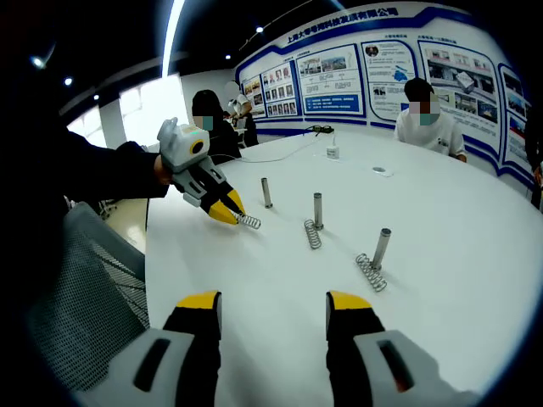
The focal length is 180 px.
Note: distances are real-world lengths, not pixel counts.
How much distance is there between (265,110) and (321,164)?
3.729 meters

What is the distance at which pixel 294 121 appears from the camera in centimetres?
302.1

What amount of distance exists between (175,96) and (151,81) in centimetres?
85.0

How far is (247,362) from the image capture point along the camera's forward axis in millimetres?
115

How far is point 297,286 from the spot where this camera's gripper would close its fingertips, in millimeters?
69

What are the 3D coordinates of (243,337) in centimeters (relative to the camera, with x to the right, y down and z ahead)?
(-2.9, 12.3, 13.8)

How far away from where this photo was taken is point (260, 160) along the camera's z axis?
65.1cm

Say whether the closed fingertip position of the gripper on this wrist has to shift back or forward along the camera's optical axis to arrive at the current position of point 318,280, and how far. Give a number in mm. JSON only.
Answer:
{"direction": "forward", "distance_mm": 62}

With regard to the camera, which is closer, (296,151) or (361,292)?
(361,292)

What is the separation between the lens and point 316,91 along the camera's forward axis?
2.284 m

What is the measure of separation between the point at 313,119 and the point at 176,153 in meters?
2.910

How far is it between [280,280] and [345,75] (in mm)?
2598

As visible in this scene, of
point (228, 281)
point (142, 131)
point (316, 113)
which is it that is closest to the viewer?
point (228, 281)

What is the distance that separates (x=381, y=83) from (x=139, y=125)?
494.2 cm

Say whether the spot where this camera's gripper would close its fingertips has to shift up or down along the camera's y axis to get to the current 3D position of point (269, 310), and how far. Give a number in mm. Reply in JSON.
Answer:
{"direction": "down", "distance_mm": 42}

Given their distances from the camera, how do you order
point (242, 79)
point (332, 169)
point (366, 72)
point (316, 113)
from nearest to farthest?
1. point (332, 169)
2. point (366, 72)
3. point (316, 113)
4. point (242, 79)

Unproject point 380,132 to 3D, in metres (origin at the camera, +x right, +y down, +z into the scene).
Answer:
(1.333, -0.969, 1.809)

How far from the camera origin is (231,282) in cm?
20.0

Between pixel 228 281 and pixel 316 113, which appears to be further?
pixel 316 113

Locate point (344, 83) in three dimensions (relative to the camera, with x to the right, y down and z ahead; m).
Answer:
(0.939, -1.703, 1.834)

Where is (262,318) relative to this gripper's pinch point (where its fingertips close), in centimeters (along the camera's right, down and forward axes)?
(-1.6, 4.8, 3.1)

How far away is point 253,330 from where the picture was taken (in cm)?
14.5

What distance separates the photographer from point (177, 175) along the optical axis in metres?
0.250

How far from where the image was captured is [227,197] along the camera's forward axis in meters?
0.286

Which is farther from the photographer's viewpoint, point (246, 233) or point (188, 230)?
point (188, 230)

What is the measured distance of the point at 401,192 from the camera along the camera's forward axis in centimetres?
32.4

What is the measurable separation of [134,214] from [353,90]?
383.3cm
